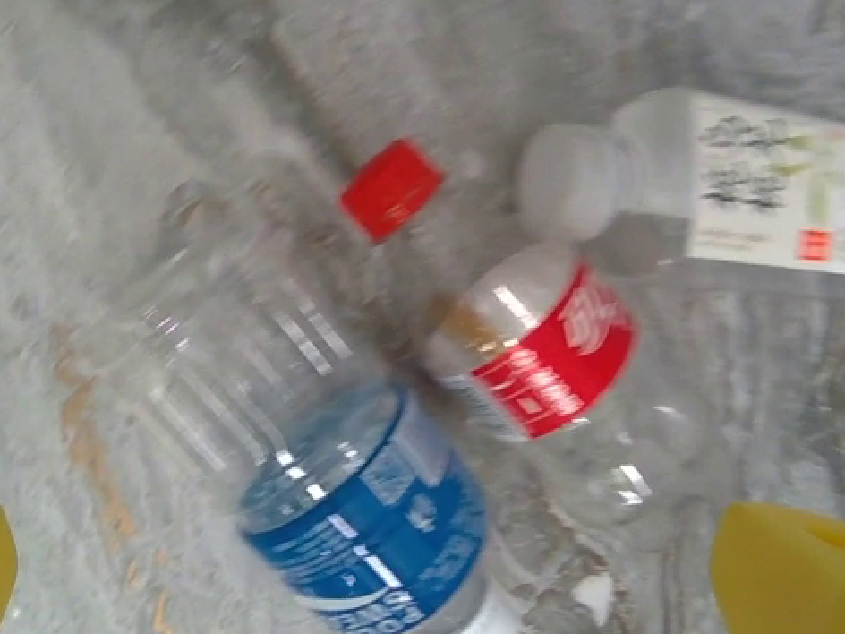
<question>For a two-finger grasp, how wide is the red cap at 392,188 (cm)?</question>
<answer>2.9 cm.</answer>
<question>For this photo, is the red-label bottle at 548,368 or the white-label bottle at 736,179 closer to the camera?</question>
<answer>The red-label bottle.</answer>
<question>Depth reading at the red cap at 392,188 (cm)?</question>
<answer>20.4 cm.</answer>
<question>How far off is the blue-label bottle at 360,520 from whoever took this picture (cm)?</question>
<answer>18.1 cm.</answer>
